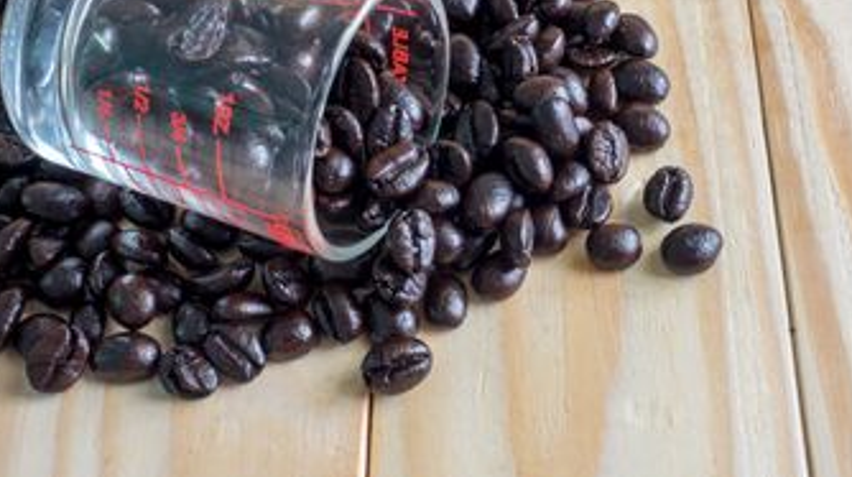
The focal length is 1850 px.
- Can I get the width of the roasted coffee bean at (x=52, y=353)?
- ~0.4 in
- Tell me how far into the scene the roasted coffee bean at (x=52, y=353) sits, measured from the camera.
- ~10.8 in
